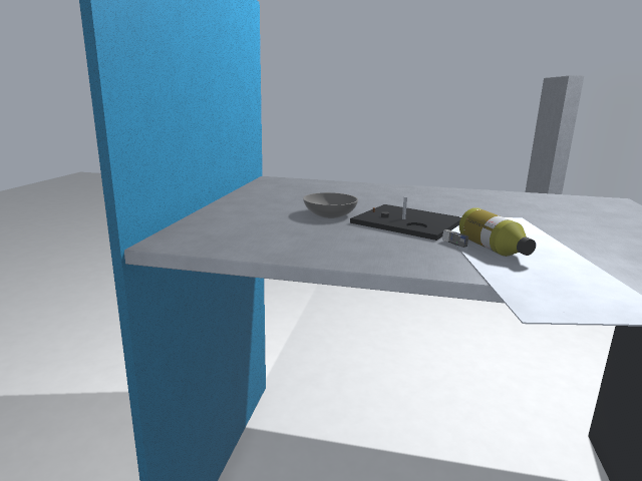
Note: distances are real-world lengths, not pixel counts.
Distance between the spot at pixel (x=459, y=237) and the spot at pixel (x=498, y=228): 8.3 centimeters
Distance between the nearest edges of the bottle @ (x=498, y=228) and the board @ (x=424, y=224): 3.5 centimeters
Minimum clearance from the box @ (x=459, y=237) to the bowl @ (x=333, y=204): 22.4 centimeters
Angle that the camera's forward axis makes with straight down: 72°
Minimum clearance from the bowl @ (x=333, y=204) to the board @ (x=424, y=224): 2.0 centimeters
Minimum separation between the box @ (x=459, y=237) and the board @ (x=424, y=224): 0.9 centimeters
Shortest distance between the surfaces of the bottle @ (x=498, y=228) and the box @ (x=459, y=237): 0.7 centimeters
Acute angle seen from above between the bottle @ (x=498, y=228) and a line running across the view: 70°
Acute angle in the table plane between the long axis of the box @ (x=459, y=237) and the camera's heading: 36°
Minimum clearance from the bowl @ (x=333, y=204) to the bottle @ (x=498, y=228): 24.6 centimeters
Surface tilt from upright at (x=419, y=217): 89°
